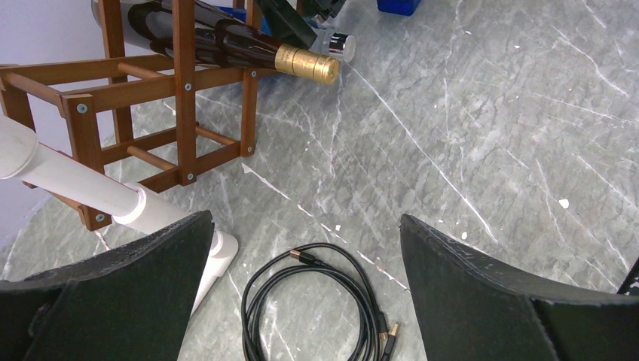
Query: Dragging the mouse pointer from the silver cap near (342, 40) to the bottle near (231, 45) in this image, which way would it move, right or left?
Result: left
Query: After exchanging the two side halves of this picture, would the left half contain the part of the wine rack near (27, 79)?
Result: no
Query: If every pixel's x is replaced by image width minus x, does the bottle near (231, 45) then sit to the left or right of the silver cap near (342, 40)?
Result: right
